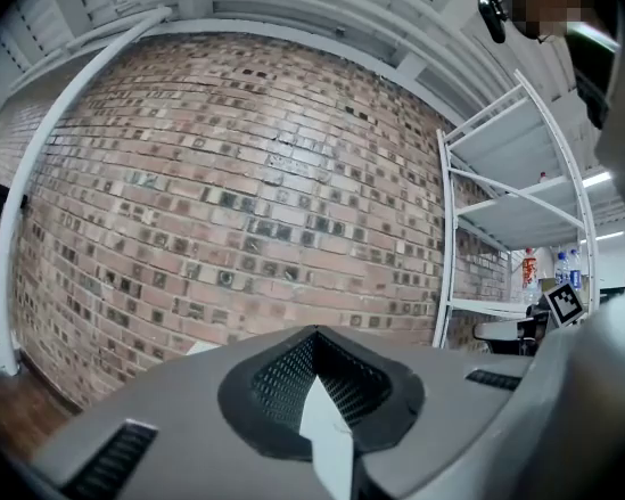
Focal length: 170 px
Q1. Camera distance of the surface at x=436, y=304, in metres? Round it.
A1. ~0.70 m

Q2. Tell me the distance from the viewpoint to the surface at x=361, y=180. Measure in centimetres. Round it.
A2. ~65 cm

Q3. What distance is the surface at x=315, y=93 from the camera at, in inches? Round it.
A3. ~25 in

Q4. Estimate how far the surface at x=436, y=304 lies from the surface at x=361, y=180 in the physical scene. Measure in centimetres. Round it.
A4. ~68 cm

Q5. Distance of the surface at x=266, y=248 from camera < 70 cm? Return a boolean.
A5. True

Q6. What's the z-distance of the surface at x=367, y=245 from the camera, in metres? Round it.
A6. ~0.63 m

